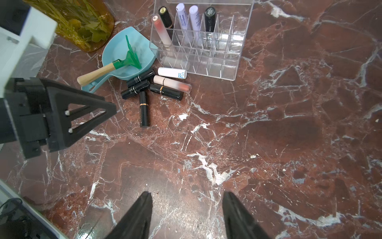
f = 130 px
Operator: In which direction and by how much should the end effector translate sideways to align with the organizer at pixel (227, 68)?
Robot: Right: 8.8 centimetres.
Operator: Question for the scene: gripper goes 46 centimetres ahead in its facing direction — is the organizer at pixel (227, 68) still beyond it? Yes or no?
Robot: No.
Operator: Which one, up or down in the camera frame, makes the tool point straight at the organizer at pixel (227, 68)?
Robot: Up.
